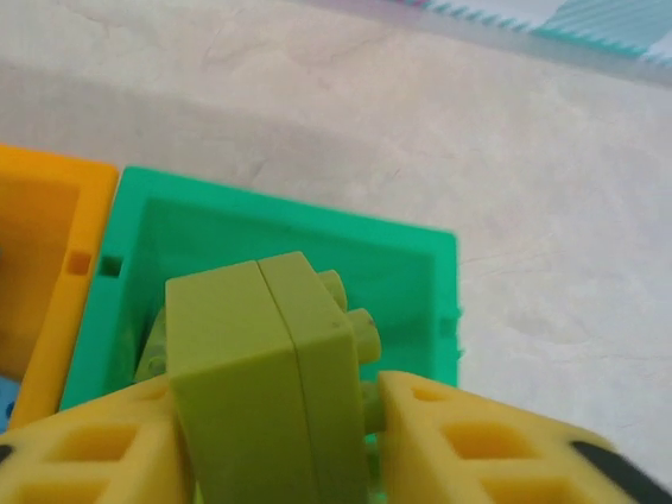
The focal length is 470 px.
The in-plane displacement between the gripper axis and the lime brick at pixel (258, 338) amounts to 5mm to the left and 23mm up.
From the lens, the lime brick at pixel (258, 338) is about 74mm away.
